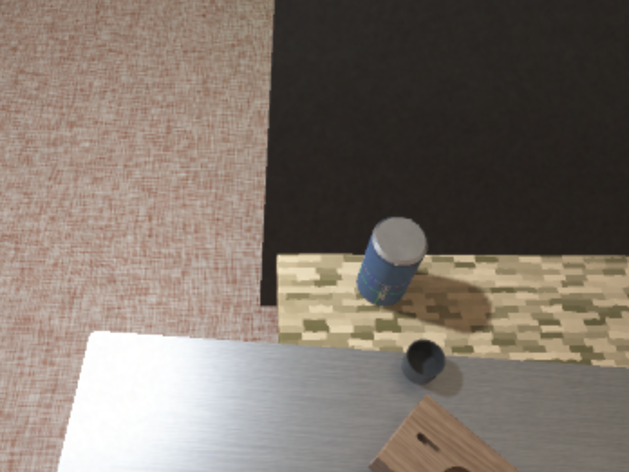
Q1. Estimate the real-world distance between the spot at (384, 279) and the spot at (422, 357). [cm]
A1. 11.4

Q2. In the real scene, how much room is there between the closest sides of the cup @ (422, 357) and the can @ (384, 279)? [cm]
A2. 6.2

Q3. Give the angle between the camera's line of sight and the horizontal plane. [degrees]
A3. 58

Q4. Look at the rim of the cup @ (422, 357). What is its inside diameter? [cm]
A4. 4.4

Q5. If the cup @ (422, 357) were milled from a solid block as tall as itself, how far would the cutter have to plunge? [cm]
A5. 2.8

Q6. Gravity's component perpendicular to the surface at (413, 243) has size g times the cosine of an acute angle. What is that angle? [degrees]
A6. 1

